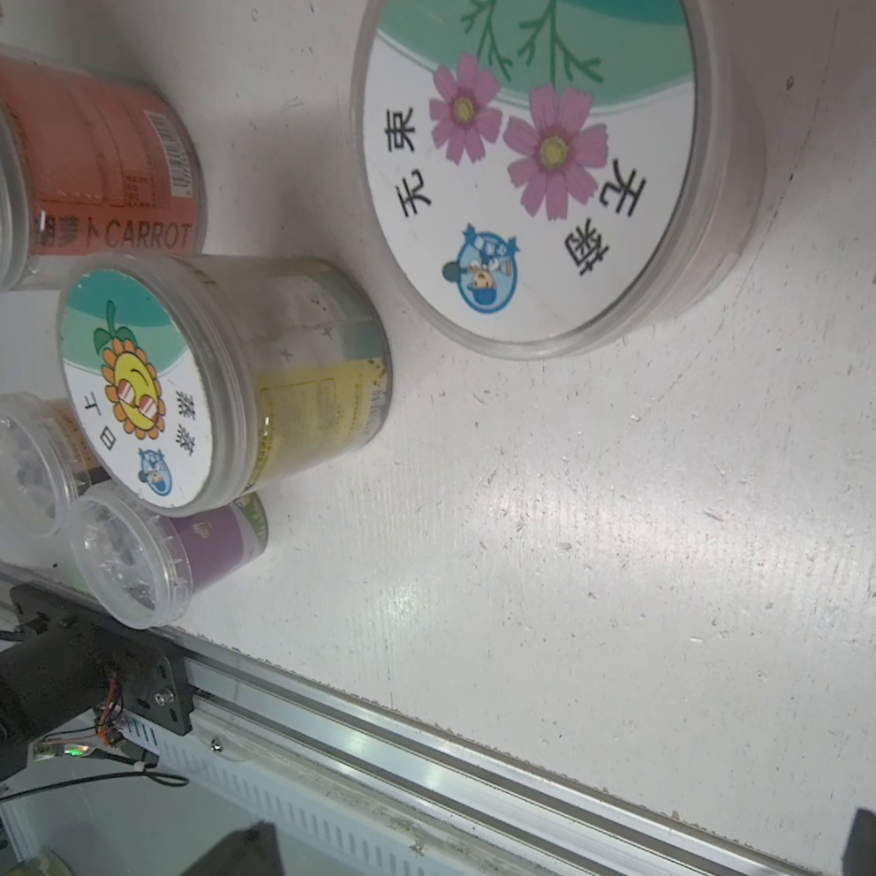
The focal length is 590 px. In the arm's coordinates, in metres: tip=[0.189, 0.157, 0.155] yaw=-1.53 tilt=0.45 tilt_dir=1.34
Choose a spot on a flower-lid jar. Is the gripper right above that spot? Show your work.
Flower-lid jar: at (548, 147)
Where the gripper would land: (698, 528)
Error right in the image ≈ -0.023 m
Error up in the image ≈ 0.103 m
Image right, in the arm's axes = (cos(yaw), sin(yaw)) = (cos(-1.53), sin(-1.53)) = (0.041, -0.999)
Image up, in the arm's axes = (-sin(yaw), cos(yaw)) = (0.999, 0.041)
Move = error right × image right + error up × image up = -0.023 × (0.041, -0.999) + 0.103 × (0.999, 0.041) = (0.102, 0.027) m
Target = tip + move = (0.189, 0.157) + (0.102, 0.027) = (0.291, 0.184) m
Distance to move = √(0.102² + 0.027²) = 0.106 m
Lined up (within 0.02 m)? 0.106 ≥ 0.02, so no
